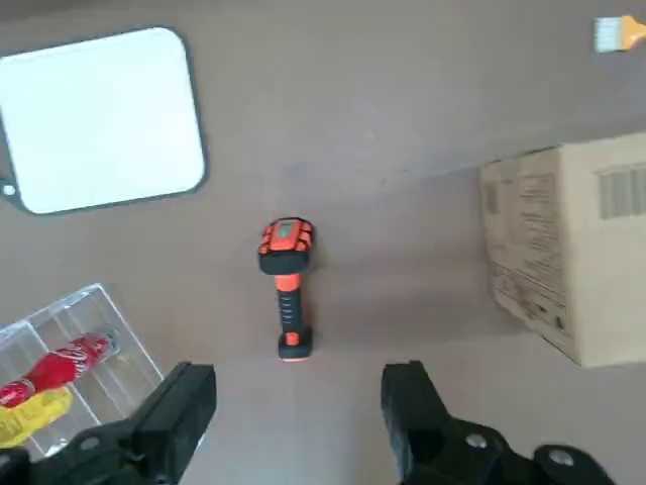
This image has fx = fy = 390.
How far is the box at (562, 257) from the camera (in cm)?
37.1
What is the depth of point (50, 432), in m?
0.657
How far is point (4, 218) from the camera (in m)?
0.623
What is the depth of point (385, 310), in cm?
59.5
